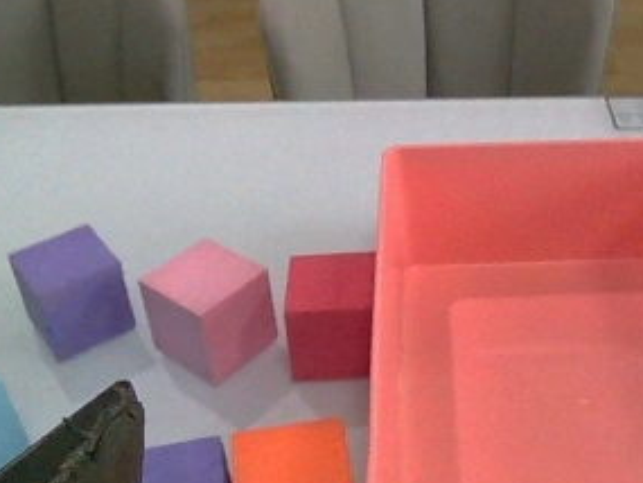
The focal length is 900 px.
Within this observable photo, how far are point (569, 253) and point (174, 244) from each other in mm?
307

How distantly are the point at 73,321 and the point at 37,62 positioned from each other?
0.755 meters

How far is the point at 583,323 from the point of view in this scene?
0.597 metres

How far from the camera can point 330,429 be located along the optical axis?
46.3 cm

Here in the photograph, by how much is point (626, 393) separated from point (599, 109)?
413mm

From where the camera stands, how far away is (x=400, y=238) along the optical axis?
616mm

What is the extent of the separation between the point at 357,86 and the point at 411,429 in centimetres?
70.3

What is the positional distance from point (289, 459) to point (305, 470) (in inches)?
0.45

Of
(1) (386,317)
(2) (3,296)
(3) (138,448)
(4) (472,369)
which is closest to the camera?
(3) (138,448)

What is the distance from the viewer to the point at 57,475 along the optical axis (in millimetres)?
86

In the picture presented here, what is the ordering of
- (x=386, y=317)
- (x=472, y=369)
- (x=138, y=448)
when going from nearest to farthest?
(x=138, y=448) < (x=386, y=317) < (x=472, y=369)

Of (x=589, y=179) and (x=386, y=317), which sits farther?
(x=589, y=179)

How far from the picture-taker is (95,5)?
1201 mm

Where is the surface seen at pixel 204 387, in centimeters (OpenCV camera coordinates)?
(-7.3, 9.3, 59.0)

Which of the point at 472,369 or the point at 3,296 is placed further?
the point at 3,296

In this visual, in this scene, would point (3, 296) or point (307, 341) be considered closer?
point (307, 341)

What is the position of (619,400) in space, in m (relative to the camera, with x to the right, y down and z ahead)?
(0.183, 0.098, 0.535)

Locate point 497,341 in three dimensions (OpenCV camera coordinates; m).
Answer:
(0.118, 0.067, 0.590)

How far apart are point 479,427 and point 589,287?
0.159 meters

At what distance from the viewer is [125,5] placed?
117.2 centimetres

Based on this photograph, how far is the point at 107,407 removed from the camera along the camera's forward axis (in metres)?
0.096

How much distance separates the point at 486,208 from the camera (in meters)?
0.633

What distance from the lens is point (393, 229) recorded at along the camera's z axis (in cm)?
57.5
